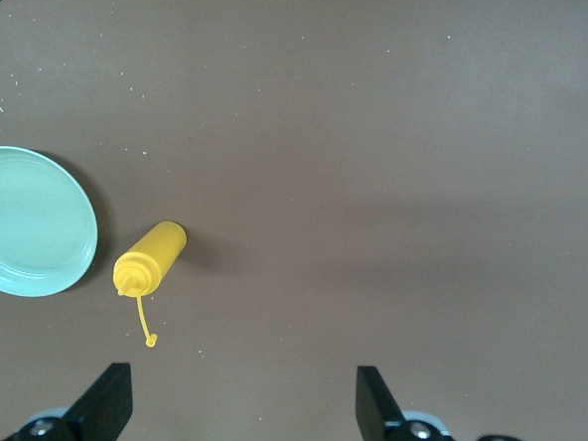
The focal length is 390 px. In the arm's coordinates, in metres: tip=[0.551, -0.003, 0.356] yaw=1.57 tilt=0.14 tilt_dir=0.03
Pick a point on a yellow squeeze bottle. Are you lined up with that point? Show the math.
Yellow squeeze bottle: at (143, 266)
Spot straight below the gripper: (260, 210)
Gap right in the image ≈ -0.113 m
Gap up in the image ≈ -0.025 m
Image right, in the arm's axes = (cos(yaw), sin(yaw)) = (cos(1.57), sin(1.57)) = (0.001, 1.000)
Image up, in the arm's axes = (-sin(yaw), cos(yaw)) = (-1.000, 0.001)
Move = gap right × image right + gap up × image up = -0.113 × (0.001, 1.000) + (-0.025) × (-1.000, 0.001) = (0.025, -0.113) m
New position = tip + move = (0.551, -0.003) + (0.025, -0.113) = (0.576, -0.116) m
Distance to move = √(0.025² + (-0.113)²) = 0.116 m
Lined up (within 0.02 m)? 0.116 ≥ 0.02, so no
